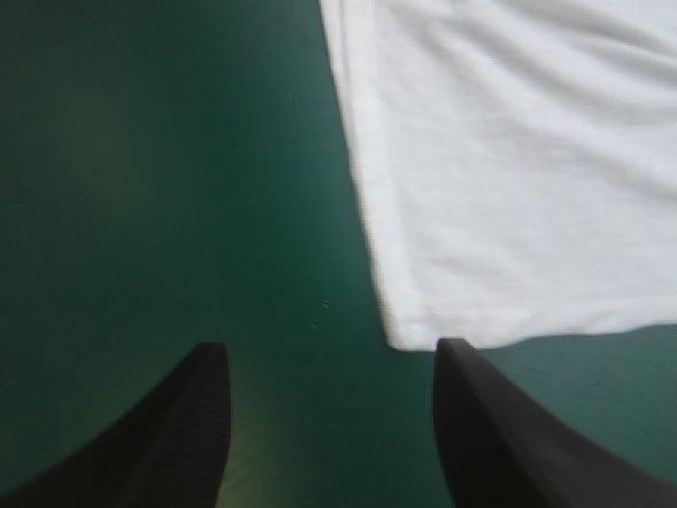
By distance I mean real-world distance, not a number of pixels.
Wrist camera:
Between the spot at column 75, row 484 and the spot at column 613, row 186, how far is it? ~32.1 cm
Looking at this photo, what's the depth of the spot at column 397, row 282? ~32.9 cm
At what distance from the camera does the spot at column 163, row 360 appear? ~34.2 cm
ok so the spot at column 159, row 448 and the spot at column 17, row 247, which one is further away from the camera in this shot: the spot at column 17, row 247
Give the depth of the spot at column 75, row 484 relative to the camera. ~7.0 cm
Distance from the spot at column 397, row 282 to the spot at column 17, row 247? ~24.2 cm
